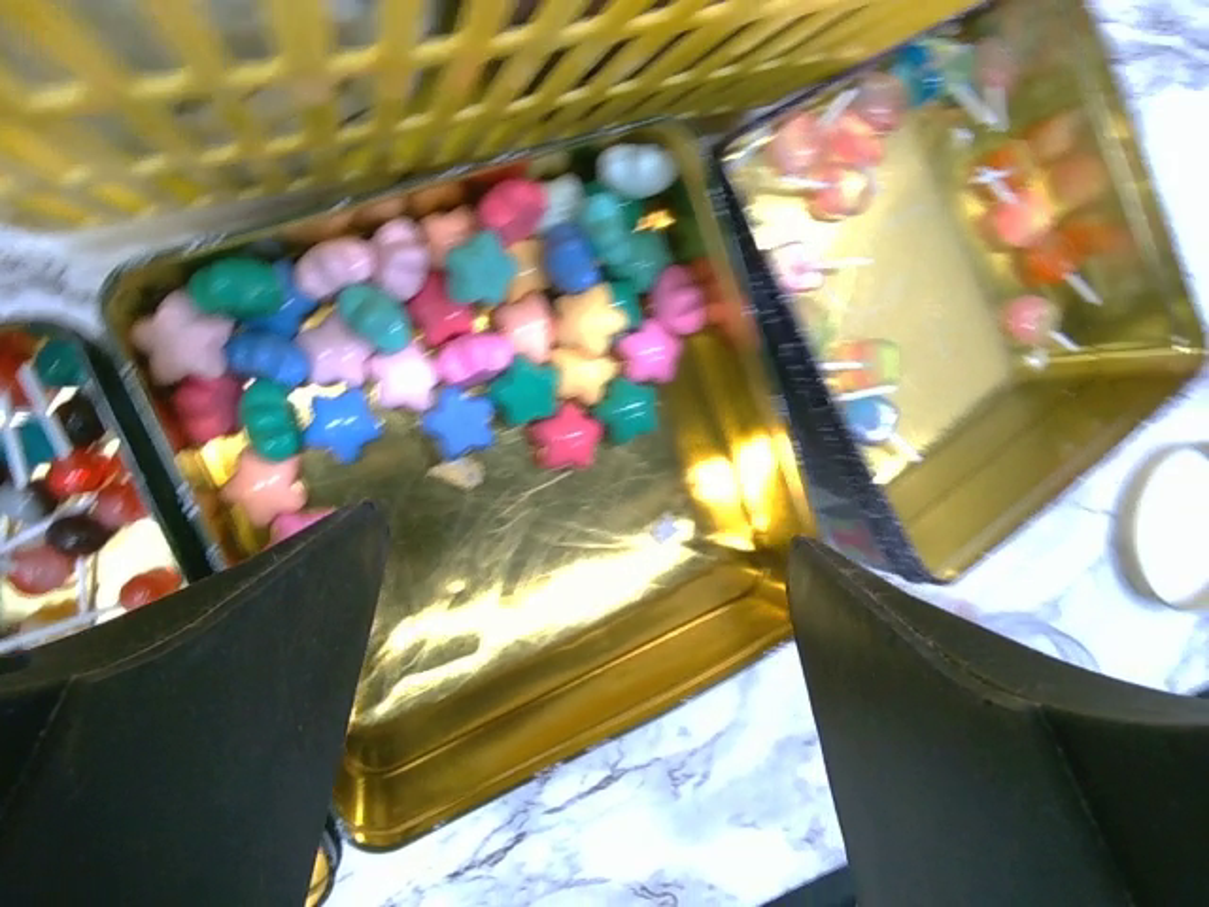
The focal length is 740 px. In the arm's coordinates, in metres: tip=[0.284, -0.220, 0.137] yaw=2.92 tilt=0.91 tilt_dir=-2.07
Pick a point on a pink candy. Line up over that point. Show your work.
Pink candy: at (476, 358)
Spot straight below the gripper: (482, 513)
Offset right in the picture ≈ -0.005 m
Offset up in the picture ≈ 0.051 m
Picture right, in the arm's axes = (cos(yaw), sin(yaw)) = (cos(2.92), sin(2.92)) = (-0.976, 0.220)
Picture up, in the arm's axes = (-sin(yaw), cos(yaw)) = (-0.220, -0.976)
Move = offset right × picture right + offset up × picture up = -0.005 × (-0.976, 0.220) + 0.051 × (-0.220, -0.976) = (-0.006, -0.051) m
Goal = tip + move = (0.284, -0.220) + (-0.006, -0.051) = (0.278, -0.271) m
Distance to move = √((-0.006)² + (-0.051)²) = 0.051 m
Lined up to begin with (within 0.02 m)? 0.051 ≥ 0.02, so no
